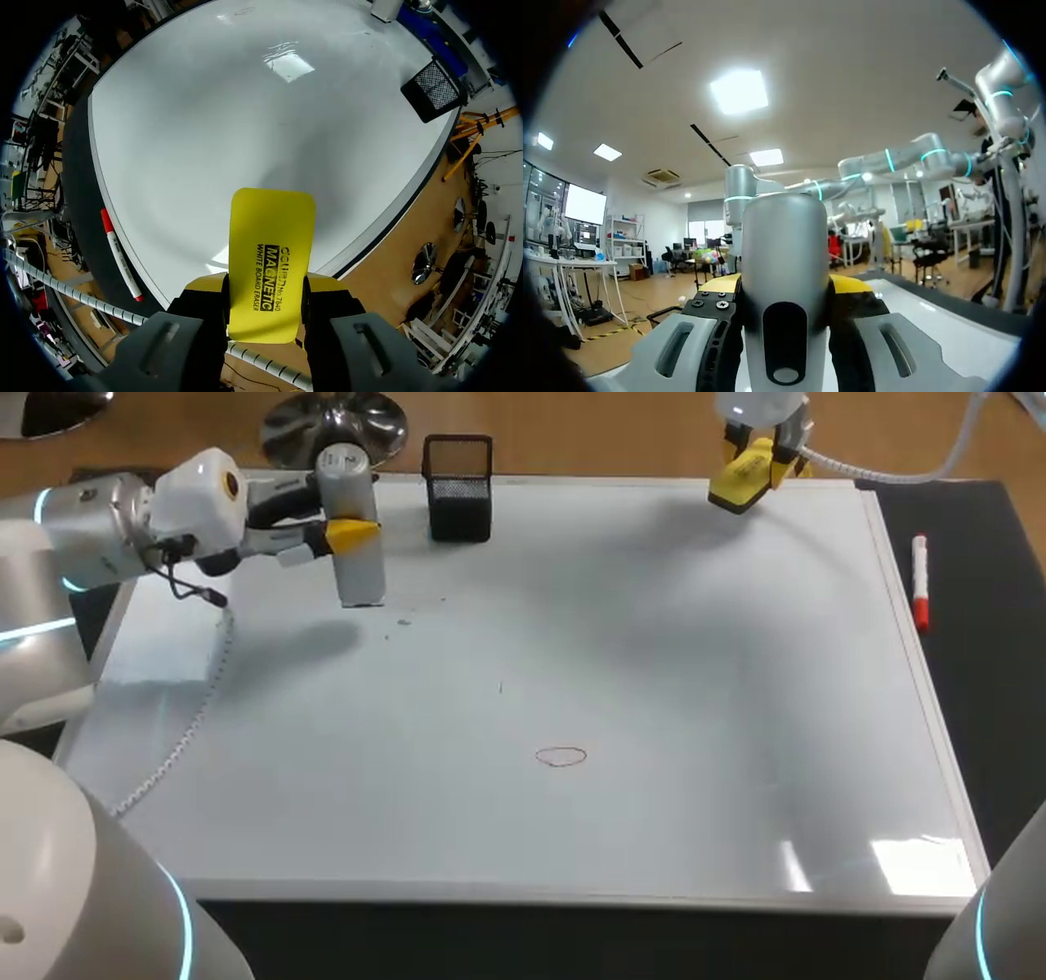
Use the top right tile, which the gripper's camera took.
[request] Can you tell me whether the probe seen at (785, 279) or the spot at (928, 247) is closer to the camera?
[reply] The probe seen at (785, 279).
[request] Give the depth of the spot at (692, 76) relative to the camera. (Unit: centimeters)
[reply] 129.0 cm.
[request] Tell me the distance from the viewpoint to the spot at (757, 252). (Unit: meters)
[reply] 0.083 m.
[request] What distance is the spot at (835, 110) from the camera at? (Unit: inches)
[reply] 86.1 in.
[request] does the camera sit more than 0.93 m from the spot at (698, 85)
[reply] Yes.
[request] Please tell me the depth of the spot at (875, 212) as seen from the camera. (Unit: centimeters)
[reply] 191.9 cm.
